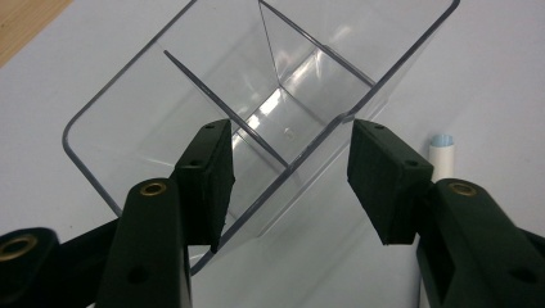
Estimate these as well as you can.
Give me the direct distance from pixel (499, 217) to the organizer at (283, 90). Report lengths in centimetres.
I get 14.5 centimetres.
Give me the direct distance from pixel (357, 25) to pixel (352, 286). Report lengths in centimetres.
I get 16.8 centimetres.
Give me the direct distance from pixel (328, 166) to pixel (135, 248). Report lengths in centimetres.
I get 13.3 centimetres.
